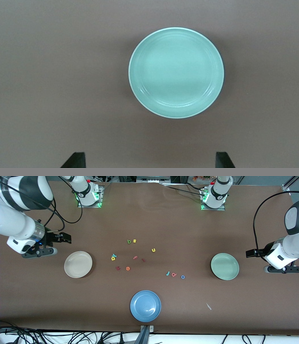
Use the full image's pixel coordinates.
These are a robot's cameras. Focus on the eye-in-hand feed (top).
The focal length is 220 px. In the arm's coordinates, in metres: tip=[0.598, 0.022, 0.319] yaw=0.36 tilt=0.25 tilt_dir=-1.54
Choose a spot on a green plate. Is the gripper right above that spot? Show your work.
Green plate: pixel (176, 72)
Going straight down, the gripper lands at: (172, 54)
Offset right in the picture ≈ 0.007 m
Offset up in the picture ≈ -0.041 m
Picture right, in the arm's axes = (cos(yaw), sin(yaw)) = (cos(0.36), sin(0.36)) = (0.936, 0.352)
Picture up, in the arm's axes = (-sin(yaw), cos(yaw)) = (-0.352, 0.936)
Move = offset right · picture right + offset up · picture up = 0.007 · (0.936, 0.352) + (-0.041) · (-0.352, 0.936) = (0.021, -0.036) m
Goal = tip + move = (0.598, 0.022) + (0.021, -0.036) = (0.619, -0.014) m
Distance to move = √(0.021² + (-0.036)²) = 0.042 m
Lined up (within 0.02 m)? 0.042 ≥ 0.02, so no
